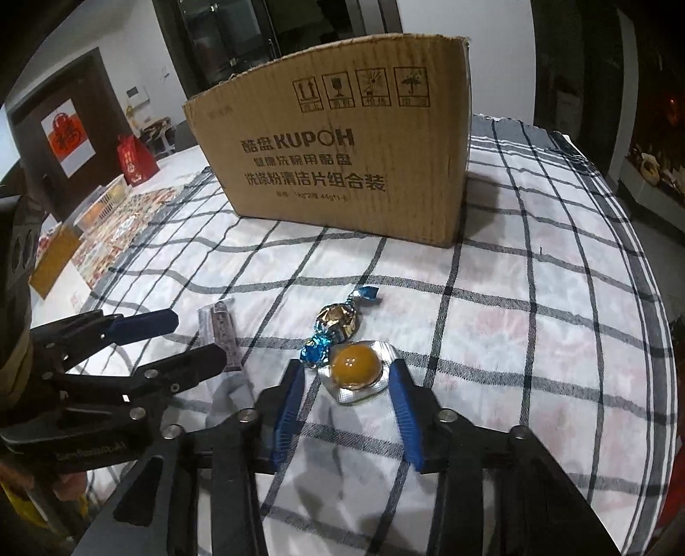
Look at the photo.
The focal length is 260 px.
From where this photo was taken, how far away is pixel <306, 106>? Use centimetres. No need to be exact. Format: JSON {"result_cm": 13}
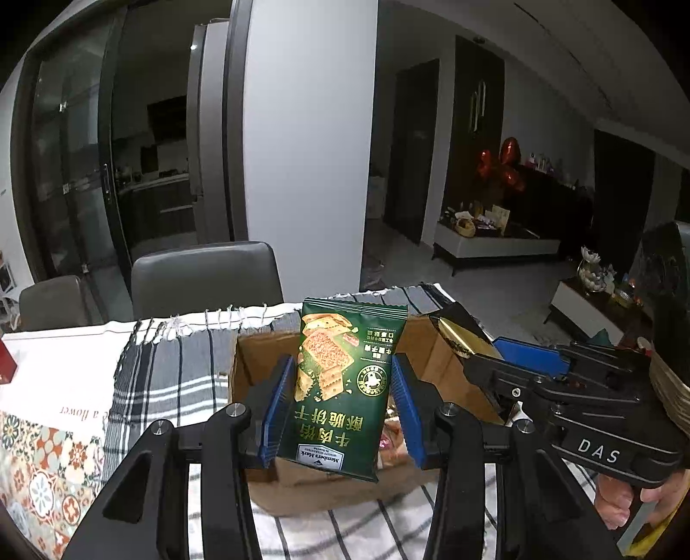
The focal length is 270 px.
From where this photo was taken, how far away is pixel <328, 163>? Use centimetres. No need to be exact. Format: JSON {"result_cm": 113}
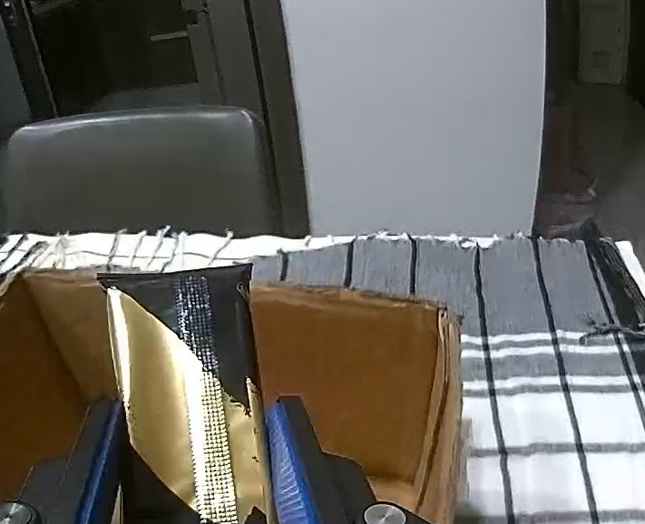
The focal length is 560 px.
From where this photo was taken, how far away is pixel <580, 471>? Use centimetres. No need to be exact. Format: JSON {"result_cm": 32}
